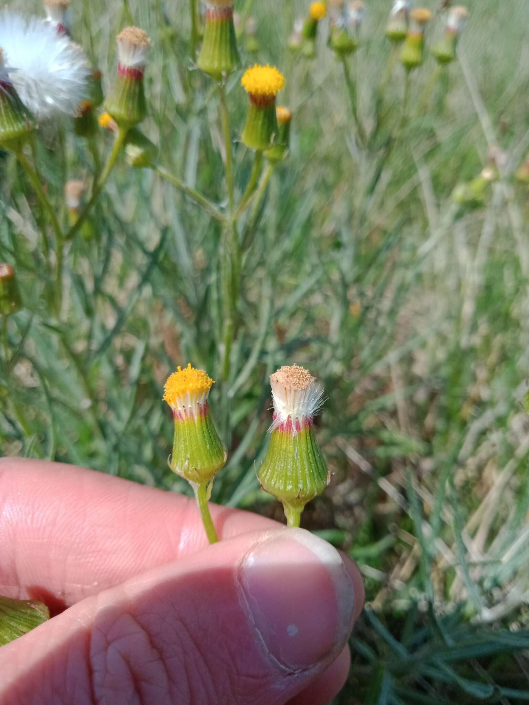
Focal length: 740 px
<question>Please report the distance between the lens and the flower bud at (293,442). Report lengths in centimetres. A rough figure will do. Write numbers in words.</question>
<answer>eight centimetres</answer>
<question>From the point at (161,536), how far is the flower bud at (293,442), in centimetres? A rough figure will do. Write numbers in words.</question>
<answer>four centimetres</answer>
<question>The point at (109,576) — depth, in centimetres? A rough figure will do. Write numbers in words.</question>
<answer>twelve centimetres</answer>
